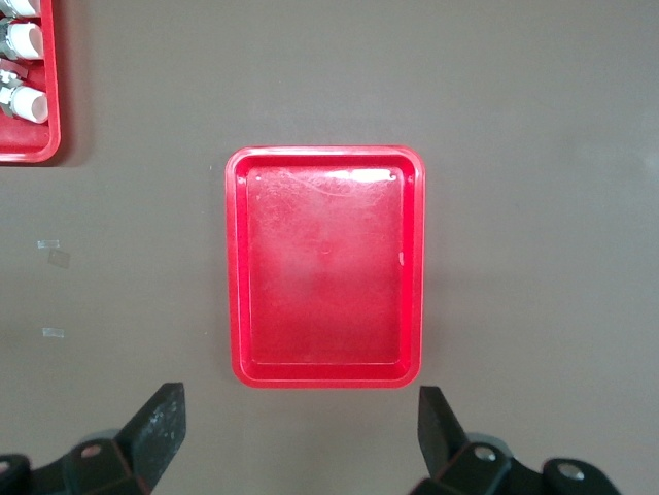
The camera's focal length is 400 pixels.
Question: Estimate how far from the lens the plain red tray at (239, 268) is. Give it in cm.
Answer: 55.2 centimeters

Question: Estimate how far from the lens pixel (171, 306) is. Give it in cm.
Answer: 58.2 centimeters

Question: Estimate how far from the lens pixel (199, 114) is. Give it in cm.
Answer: 55.2 centimeters

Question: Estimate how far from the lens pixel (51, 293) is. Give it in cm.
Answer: 58.3 centimeters

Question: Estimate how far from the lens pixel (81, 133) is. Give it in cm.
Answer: 55.7 centimeters

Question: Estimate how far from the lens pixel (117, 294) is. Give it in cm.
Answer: 58.2 centimeters

